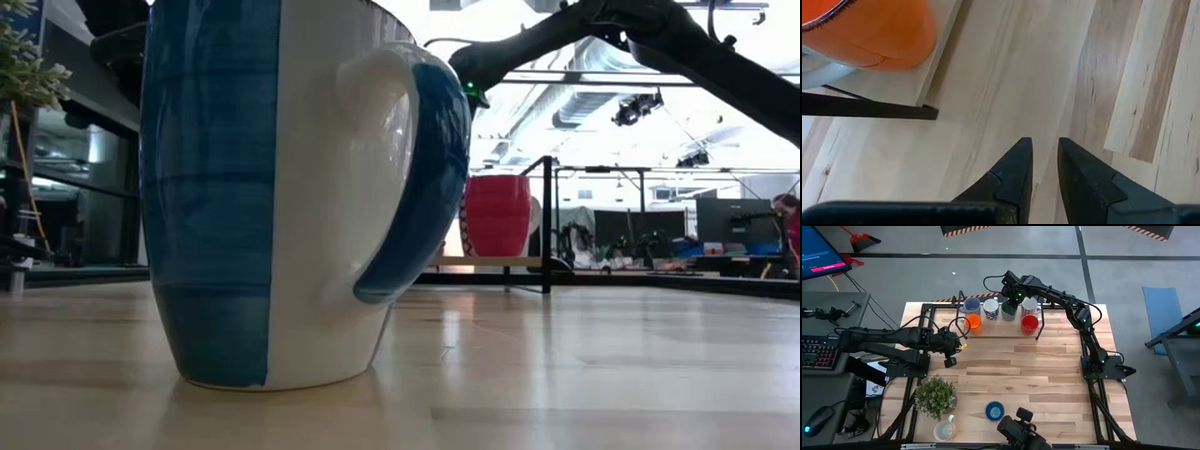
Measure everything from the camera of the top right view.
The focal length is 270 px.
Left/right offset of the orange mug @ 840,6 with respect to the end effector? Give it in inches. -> Left: 3.7 inches.
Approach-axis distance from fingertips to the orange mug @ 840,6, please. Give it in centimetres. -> 3.4 centimetres.
